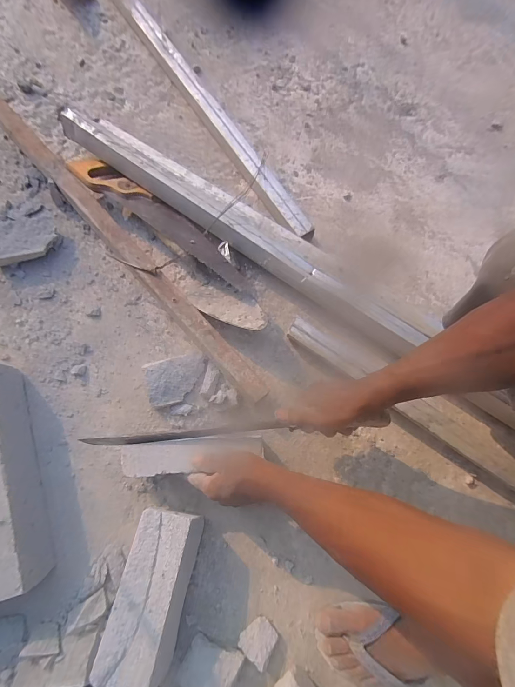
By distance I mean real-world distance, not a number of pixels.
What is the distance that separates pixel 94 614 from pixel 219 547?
0.628 ft

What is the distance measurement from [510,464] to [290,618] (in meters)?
0.41

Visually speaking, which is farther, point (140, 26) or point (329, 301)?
point (140, 26)

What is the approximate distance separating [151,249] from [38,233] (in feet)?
0.65

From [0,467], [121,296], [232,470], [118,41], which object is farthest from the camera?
[118,41]

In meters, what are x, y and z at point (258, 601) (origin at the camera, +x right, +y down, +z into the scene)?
(0.002, 0.390, 0.433)

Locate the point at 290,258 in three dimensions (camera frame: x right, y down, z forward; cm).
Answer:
(5.9, -14.1, 56.0)

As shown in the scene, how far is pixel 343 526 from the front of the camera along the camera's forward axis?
0.892 feet

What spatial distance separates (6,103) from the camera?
0.71 m

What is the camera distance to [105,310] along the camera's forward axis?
580 millimetres

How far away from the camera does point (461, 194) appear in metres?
0.66

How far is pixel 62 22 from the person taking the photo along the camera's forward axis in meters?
0.81

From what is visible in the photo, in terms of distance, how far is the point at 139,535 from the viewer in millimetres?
405

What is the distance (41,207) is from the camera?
25.38 inches

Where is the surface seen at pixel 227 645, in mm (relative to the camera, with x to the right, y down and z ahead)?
(-43, 435, 408)

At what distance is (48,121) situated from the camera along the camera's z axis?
714 mm

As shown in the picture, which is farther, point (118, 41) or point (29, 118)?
point (118, 41)

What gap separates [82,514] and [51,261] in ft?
1.48

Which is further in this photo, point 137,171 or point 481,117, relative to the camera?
point 481,117

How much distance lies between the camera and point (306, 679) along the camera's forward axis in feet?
1.30

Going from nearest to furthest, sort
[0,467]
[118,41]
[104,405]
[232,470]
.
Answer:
[232,470], [0,467], [104,405], [118,41]

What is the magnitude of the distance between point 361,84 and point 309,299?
531 millimetres

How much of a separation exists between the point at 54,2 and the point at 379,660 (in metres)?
1.44
